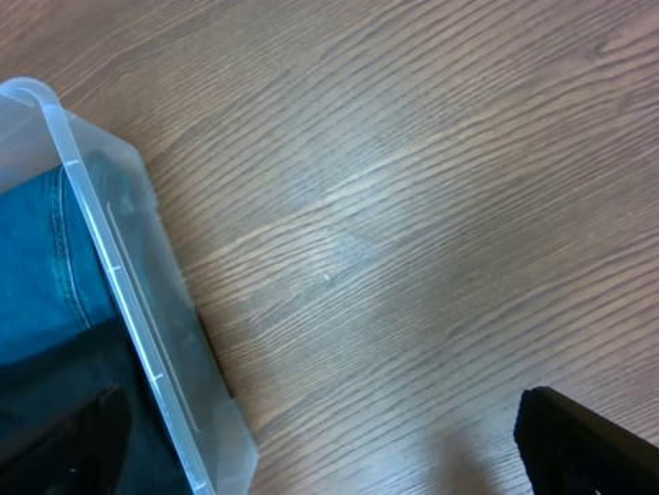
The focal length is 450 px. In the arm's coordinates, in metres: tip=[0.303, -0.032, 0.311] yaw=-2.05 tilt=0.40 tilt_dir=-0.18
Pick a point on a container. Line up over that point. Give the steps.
Container: at (11, 135)
Going straight down, the gripper lands at: (366, 267)
Error right in the image ≈ -0.290 m
Error up in the image ≈ 0.111 m
Image right, in the arm's axes = (cos(yaw), sin(yaw)) = (cos(-2.05), sin(-2.05)) = (-0.461, -0.887)
Image up, in the arm's axes = (-sin(yaw), cos(yaw)) = (0.887, -0.461)
Move = error right × image right + error up × image up = -0.290 × (-0.461, -0.887) + 0.111 × (0.887, -0.461) = (0.232, 0.206) m
Goal = tip + move = (0.303, -0.032) + (0.232, 0.206) = (0.535, 0.174) m
Distance to move = √(0.232² + 0.206²) = 0.310 m
Lined up before the move (within 0.02 m)? 0.310 ≥ 0.02, so no
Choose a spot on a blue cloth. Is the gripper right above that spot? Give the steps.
Blue cloth: at (19, 283)
Going straight down, the gripper lands at: (366, 267)
Error right in the image ≈ -0.296 m
Error up in the image ≈ -0.014 m
Image right, in the arm's axes = (cos(yaw), sin(yaw)) = (cos(-2.05), sin(-2.05)) = (-0.461, -0.887)
Image up, in the arm's axes = (-sin(yaw), cos(yaw)) = (0.887, -0.461)
Move = error right × image right + error up × image up = -0.296 × (-0.461, -0.887) + (-0.014) × (0.887, -0.461) = (0.124, 0.269) m
Goal = tip + move = (0.303, -0.032) + (0.124, 0.269) = (0.427, 0.237) m
Distance to move = √(0.124² + 0.269²) = 0.296 m
Lined up (within 0.02 m)? 0.296 ≥ 0.02, so no
